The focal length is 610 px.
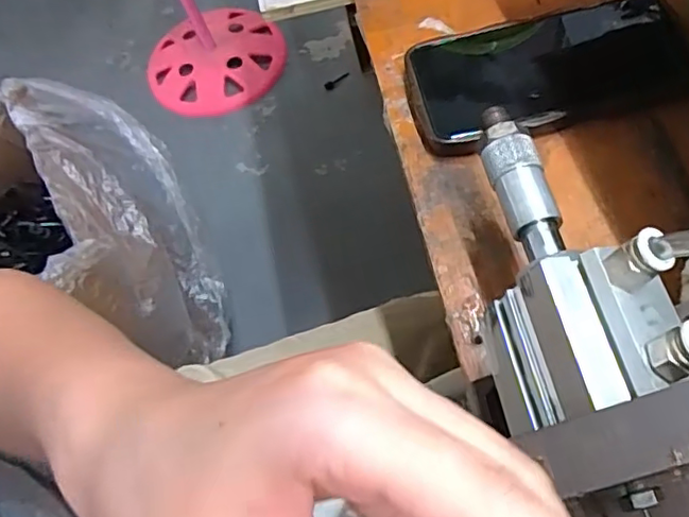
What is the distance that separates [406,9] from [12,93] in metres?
0.60

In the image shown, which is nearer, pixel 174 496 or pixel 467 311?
pixel 174 496

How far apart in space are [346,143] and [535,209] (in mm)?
1012

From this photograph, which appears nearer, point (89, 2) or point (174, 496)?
point (174, 496)

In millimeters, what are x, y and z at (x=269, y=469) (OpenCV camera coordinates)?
(-15, 43, 135)

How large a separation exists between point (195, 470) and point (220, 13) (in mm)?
1443

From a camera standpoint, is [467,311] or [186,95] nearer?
[467,311]

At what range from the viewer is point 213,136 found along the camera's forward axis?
50.58 inches

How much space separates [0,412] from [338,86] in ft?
3.56

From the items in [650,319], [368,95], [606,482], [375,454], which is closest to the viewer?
[375,454]

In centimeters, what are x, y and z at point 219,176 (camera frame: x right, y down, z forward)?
(-24.4, -16.8, 124.2)

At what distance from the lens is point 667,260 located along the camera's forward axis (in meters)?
0.18

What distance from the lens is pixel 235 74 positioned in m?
1.32

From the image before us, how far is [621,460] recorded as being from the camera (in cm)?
16.8

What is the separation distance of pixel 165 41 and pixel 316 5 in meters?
1.08

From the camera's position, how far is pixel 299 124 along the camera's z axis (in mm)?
1262

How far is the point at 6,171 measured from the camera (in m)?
0.89

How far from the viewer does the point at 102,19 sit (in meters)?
1.53

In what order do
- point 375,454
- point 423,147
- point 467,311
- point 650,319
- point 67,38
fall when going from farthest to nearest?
point 67,38 → point 423,147 → point 467,311 → point 650,319 → point 375,454

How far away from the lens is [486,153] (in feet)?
0.83

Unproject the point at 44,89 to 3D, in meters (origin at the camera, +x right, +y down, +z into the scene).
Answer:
(-0.393, -0.227, 0.841)

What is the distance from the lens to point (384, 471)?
0.13 meters

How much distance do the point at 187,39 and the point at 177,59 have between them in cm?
5.5
